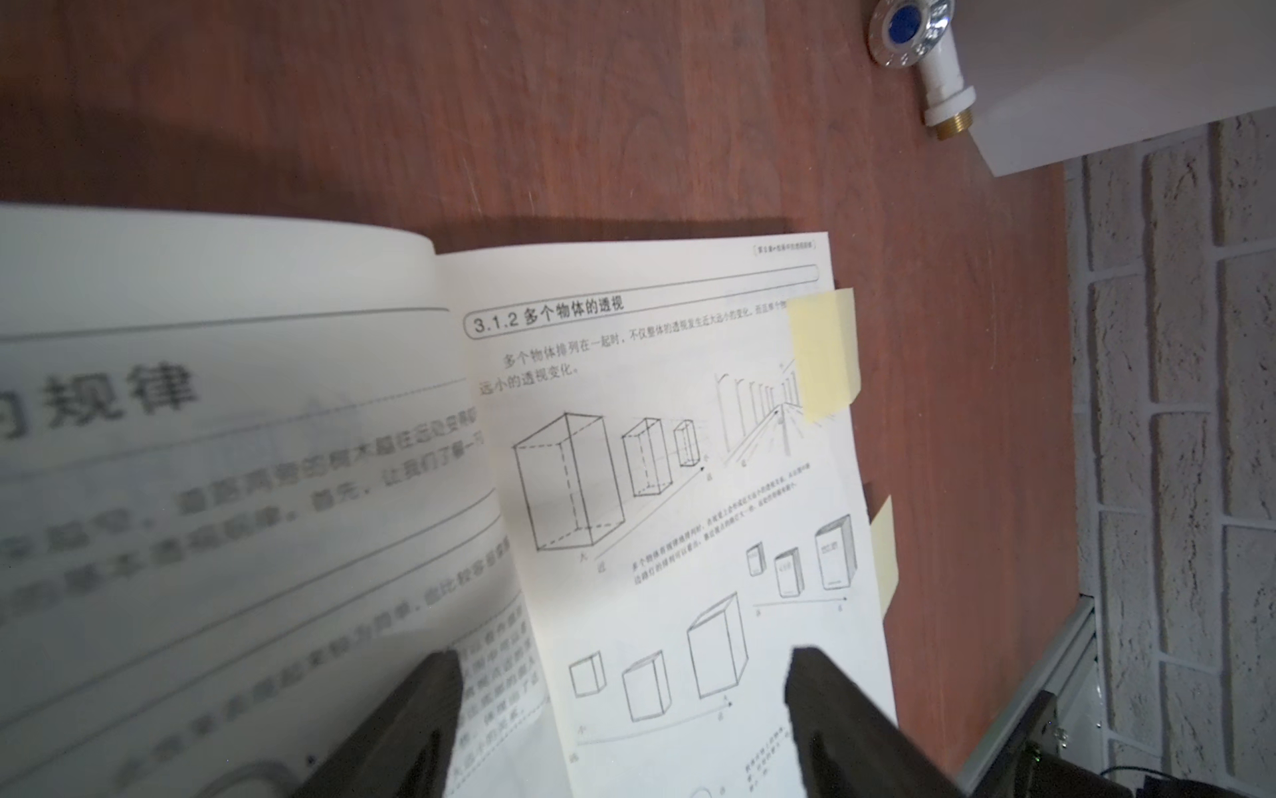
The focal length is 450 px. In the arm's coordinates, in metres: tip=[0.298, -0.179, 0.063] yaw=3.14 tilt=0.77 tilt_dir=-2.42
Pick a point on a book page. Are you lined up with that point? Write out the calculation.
Book page: pixel (684, 500)
Where the gripper would land if lowered vertically: (543, 590)
Gap right in the picture ≈ 0.053 m
Gap up in the picture ≈ 0.019 m
Picture right, in the arm's axes = (cos(yaw), sin(yaw)) = (cos(3.14), sin(3.14)) = (-1.000, 0.002)
Picture up, in the arm's axes = (-sin(yaw), cos(yaw)) = (-0.002, -1.000)
Move = gap right × picture right + gap up × picture up = 0.053 × (-1.000, 0.002) + 0.019 × (-0.002, -1.000) = (-0.053, -0.019) m
New position = tip + move = (0.298, -0.179) + (-0.053, -0.019) = (0.245, -0.198) m
Distance to move = √((-0.053)² + (-0.019)²) = 0.056 m
Lined up (within 0.02 m)? 0.056 ≥ 0.02, so no
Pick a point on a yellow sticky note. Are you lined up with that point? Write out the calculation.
Yellow sticky note: pixel (821, 314)
Where the gripper would land if lowered vertically: (543, 590)
Gap right in the picture ≈ 0.140 m
Gap up in the picture ≈ 0.091 m
Picture right, in the arm's axes = (cos(yaw), sin(yaw)) = (cos(3.14), sin(3.14)) = (-1.000, 0.002)
Picture up, in the arm's axes = (-sin(yaw), cos(yaw)) = (-0.002, -1.000)
Move = gap right × picture right + gap up × picture up = 0.140 × (-1.000, 0.002) + 0.091 × (-0.002, -1.000) = (-0.140, -0.091) m
New position = tip + move = (0.298, -0.179) + (-0.140, -0.091) = (0.158, -0.270) m
Distance to move = √((-0.140)² + (-0.091)²) = 0.167 m
Lined up (within 0.02 m)? 0.167 ≥ 0.02, so no
